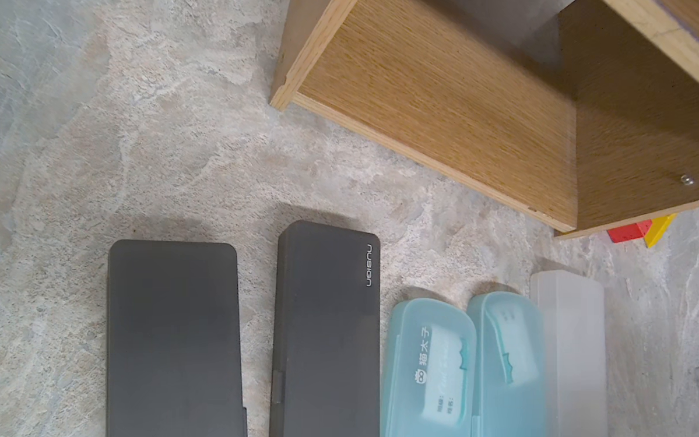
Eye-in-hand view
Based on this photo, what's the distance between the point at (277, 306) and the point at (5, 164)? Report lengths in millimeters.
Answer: Approximately 165 mm.
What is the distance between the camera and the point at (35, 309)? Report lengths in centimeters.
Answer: Approximately 18.2 cm.
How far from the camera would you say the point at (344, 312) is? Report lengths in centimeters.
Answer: Approximately 24.8 cm.
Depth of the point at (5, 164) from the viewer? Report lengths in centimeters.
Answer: Approximately 19.1 cm.
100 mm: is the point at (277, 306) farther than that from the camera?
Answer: Yes.
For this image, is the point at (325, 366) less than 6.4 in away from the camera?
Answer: No.
